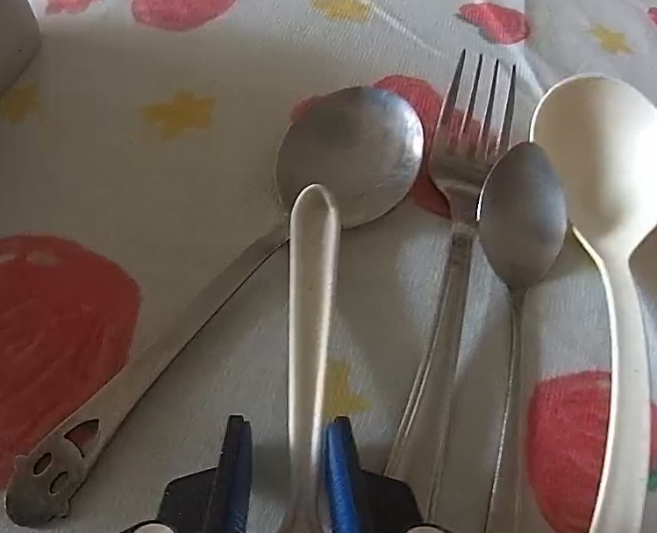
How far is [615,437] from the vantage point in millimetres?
110

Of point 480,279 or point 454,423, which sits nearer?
point 454,423

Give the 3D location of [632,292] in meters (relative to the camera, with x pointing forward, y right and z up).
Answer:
(0.132, 0.084, -0.006)

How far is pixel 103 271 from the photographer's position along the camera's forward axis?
0.148 meters

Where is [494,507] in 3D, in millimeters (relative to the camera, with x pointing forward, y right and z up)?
(121, 42, -59)

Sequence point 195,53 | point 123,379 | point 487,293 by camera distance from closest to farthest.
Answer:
point 123,379
point 487,293
point 195,53

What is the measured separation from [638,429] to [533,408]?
0.103 ft

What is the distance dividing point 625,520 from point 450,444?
0.049 meters

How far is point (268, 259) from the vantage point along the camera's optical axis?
0.153 m

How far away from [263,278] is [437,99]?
0.321 ft

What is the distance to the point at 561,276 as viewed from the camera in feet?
0.513

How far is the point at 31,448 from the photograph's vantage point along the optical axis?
12.0 centimetres

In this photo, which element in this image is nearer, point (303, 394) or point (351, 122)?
point (303, 394)

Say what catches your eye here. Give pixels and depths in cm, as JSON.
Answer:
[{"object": "big cream spoon", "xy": [606, 150], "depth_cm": 16.7}, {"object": "large metal spoon", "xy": [348, 150], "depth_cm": 16.0}, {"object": "small metal spoon", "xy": [522, 202], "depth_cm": 15.6}, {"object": "small cream spoon", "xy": [314, 280], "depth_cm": 14.3}, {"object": "metal fork", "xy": [462, 172], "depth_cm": 16.7}]

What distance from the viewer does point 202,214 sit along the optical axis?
0.160 metres

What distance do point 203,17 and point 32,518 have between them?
0.662ft

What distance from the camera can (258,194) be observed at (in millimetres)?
165

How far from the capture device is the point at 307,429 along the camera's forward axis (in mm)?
121
